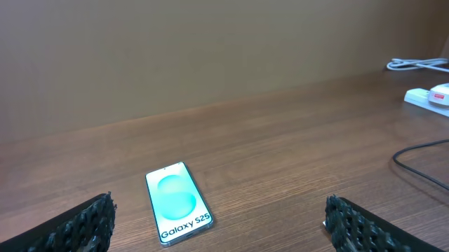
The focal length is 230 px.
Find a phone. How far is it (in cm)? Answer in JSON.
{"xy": [177, 203], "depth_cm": 32.0}
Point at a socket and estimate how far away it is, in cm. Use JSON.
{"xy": [428, 97], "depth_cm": 50.5}
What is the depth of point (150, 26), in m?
0.520
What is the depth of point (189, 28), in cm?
54.6
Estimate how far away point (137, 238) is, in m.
0.285
